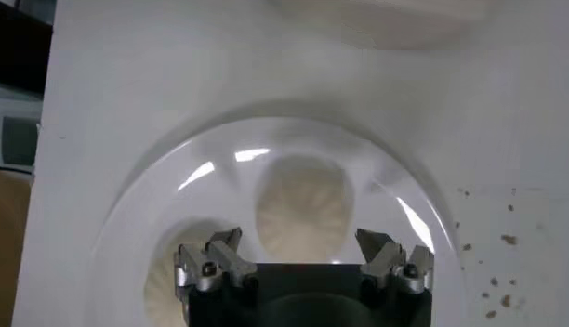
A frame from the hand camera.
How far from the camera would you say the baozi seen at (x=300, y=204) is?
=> That's 27.3 centimetres.
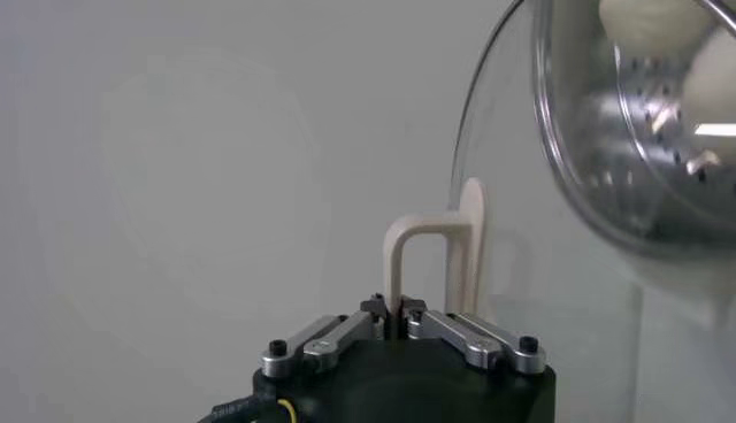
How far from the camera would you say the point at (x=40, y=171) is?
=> That's 55.0 centimetres.
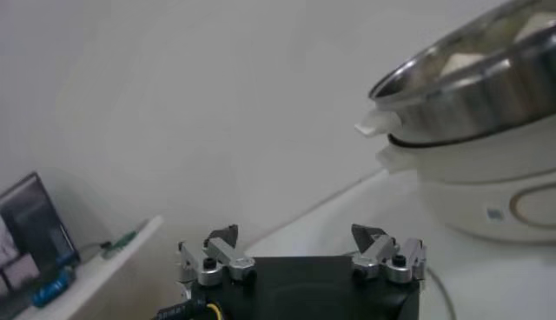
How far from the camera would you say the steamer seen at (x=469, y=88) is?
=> That's 26.3 centimetres.
